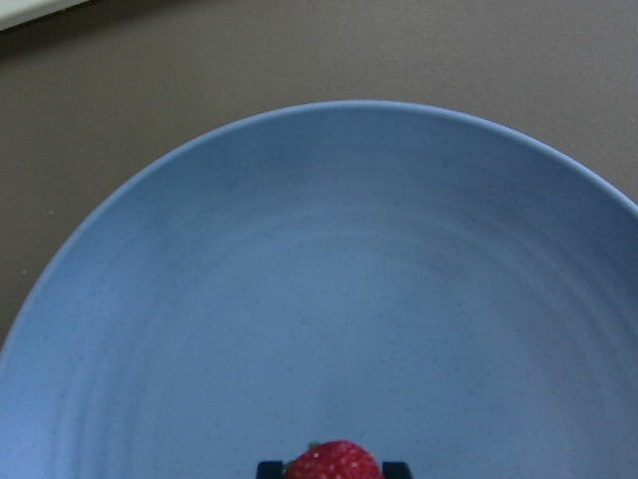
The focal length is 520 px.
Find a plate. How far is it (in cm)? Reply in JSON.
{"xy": [403, 280], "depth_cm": 17.6}
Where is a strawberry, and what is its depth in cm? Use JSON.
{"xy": [335, 459], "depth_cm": 13.1}
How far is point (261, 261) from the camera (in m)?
0.181
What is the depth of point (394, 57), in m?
0.199
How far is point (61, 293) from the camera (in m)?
0.164
